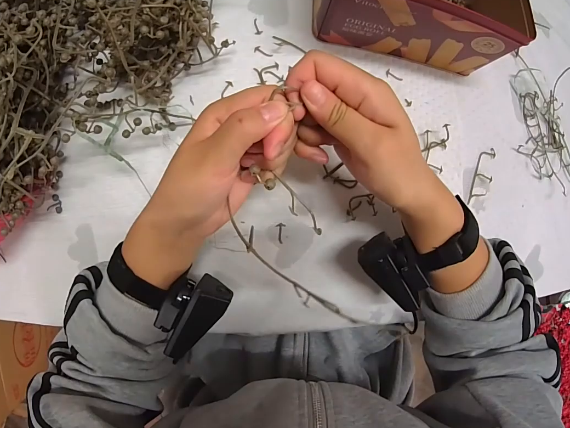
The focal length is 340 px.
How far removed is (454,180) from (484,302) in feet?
0.436

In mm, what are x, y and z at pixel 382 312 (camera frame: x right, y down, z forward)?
(106, 102, 337)

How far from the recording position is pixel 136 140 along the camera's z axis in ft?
0.985

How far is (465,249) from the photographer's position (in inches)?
9.20

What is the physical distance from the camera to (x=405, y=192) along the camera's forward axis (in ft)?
0.654

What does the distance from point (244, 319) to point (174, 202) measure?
17.4cm

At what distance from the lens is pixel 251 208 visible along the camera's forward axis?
319 millimetres

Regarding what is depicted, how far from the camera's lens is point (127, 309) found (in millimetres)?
238

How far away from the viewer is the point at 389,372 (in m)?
0.406

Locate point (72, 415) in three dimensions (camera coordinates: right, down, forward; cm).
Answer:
(-16.4, 16.3, 19.5)

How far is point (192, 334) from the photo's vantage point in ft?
0.783

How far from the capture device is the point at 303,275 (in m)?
0.321

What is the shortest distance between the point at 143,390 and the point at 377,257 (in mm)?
233

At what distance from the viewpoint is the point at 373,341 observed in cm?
41.0

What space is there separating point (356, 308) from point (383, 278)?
0.277 feet

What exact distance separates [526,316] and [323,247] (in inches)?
8.33

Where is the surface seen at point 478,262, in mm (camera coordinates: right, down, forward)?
(164, 38, 247)
